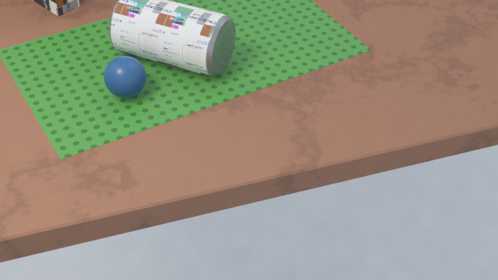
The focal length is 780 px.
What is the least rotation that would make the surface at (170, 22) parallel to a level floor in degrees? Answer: ~35°
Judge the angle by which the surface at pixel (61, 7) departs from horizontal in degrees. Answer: ~90°
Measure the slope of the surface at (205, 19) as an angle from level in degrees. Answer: ~10°
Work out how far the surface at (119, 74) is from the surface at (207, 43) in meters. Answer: ~0.093 meters
